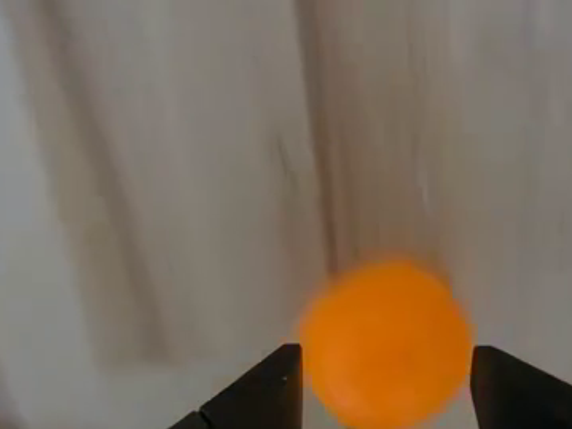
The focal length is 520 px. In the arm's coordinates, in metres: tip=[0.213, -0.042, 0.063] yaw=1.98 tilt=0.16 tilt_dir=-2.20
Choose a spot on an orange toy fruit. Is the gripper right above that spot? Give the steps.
Orange toy fruit: at (384, 343)
Spot straight below the gripper: (388, 319)
Error right in the image ≈ 0.000 m
Error up in the image ≈ -0.005 m
Image right, in the arm's axes = (cos(yaw), sin(yaw)) = (cos(1.98), sin(1.98)) = (-0.398, 0.917)
Image up, in the arm's axes = (-sin(yaw), cos(yaw)) = (-0.917, -0.398)
Move = error right × image right + error up × image up = 0.000 × (-0.398, 0.917) + (-0.005) × (-0.917, -0.398) = (0.005, 0.002) m
Goal = tip + move = (0.213, -0.042) + (0.005, 0.002) = (0.218, -0.040) m
Distance to move = √(0.005² + 0.002²) = 0.005 m
Lined up (within 0.02 m)? 0.005 < 0.02, so yes
